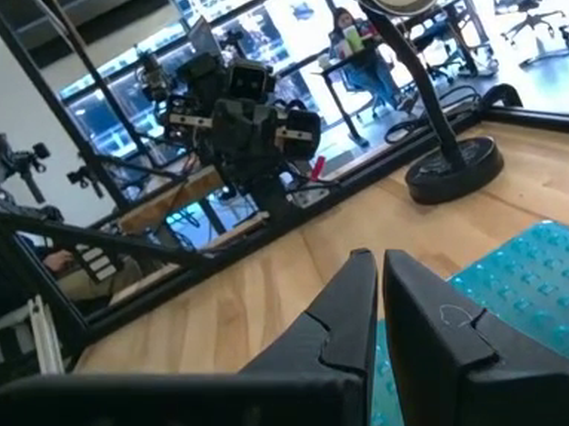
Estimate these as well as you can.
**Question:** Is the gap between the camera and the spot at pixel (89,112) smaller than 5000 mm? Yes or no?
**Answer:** Yes

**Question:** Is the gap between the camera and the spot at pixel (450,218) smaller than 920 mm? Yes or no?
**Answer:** Yes

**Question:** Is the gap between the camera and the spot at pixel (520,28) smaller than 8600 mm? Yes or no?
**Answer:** Yes

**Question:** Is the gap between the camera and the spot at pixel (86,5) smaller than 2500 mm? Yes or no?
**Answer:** No

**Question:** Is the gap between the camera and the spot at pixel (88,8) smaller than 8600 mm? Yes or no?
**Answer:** Yes

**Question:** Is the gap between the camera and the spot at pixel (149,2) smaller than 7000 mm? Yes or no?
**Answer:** Yes

